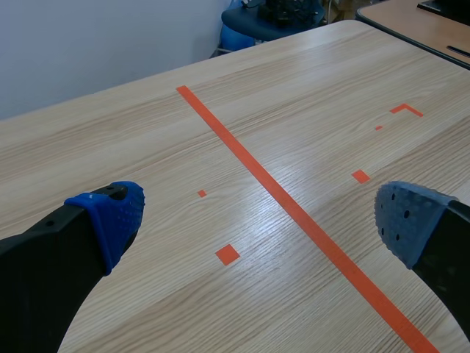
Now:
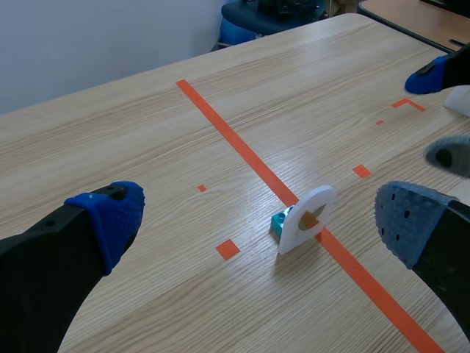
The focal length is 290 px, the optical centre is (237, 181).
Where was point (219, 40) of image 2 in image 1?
[219, 46]
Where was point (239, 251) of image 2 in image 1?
[238, 256]
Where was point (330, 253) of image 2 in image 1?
[330, 258]
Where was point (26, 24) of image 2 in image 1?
[28, 31]
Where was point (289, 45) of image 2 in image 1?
[289, 52]
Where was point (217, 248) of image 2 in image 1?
[216, 253]
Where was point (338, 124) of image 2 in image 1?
[337, 130]
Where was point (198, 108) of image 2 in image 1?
[198, 114]
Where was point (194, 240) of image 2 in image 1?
[194, 245]
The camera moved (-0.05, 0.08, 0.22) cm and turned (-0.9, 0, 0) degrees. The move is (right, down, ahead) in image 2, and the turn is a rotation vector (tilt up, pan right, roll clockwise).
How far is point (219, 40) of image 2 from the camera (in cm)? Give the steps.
Match in image 1: (219, 46)
Lens distortion: small
With the camera's turn undone = (219, 46) rotated by (0.9, 0, 0) degrees = (219, 40)
Disparity in x = 219 - 219 = 0 px, too small to triangulate
Depth ≈ 145.7 cm
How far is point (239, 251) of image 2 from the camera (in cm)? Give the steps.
Match in image 1: (238, 256)
Lens distortion: small
With the camera's turn undone = (238, 256) rotated by (0.9, 0, 0) degrees = (238, 251)
Disparity in x = 238 - 239 = -1 px, too small to triangulate
Depth ≈ 30.7 cm
